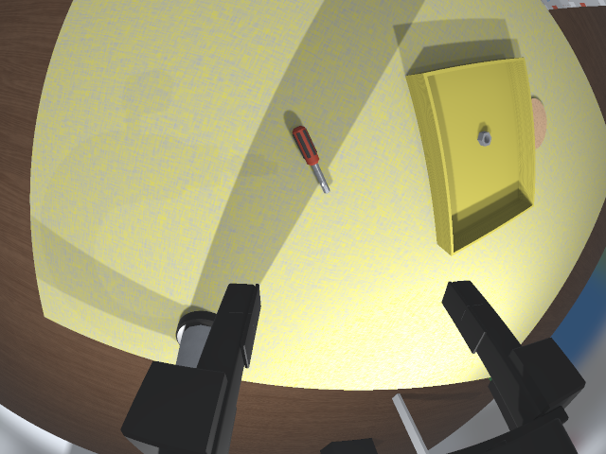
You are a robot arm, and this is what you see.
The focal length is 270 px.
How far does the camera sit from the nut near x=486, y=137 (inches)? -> About 12.3 inches
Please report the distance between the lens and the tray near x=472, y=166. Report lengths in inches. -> About 13.1 inches
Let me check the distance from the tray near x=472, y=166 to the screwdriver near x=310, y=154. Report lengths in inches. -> About 9.7 inches
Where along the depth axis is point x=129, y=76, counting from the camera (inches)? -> About 8.5 inches
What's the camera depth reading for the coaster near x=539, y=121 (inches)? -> About 12.5 inches
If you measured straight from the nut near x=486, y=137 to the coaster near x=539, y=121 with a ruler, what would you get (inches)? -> About 6.3 inches
